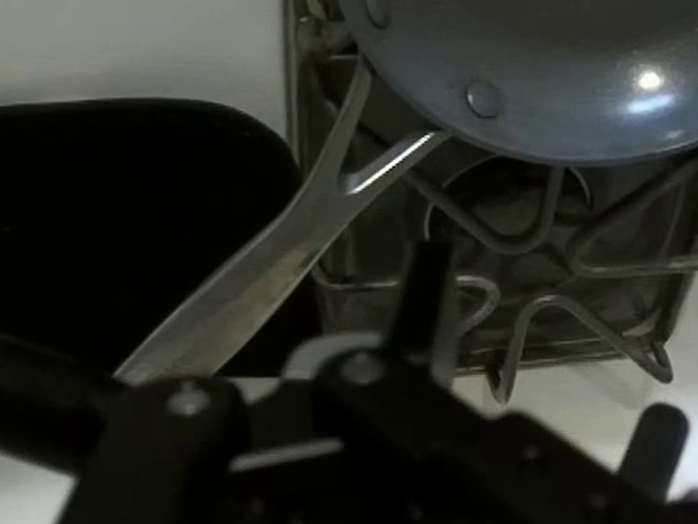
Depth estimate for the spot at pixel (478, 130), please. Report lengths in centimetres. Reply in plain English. Its depth is about 35.2 centimetres.
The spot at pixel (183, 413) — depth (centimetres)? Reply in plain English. Roughly 11.2 centimetres.
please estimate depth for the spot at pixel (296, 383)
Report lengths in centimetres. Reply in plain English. I'd estimate 12.4 centimetres.
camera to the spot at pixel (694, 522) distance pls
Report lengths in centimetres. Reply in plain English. The spot at pixel (694, 522) sits about 8.5 centimetres away.
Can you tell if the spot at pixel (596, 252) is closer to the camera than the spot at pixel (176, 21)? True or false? false
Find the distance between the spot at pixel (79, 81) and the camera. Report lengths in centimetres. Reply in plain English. 40.1 centimetres.
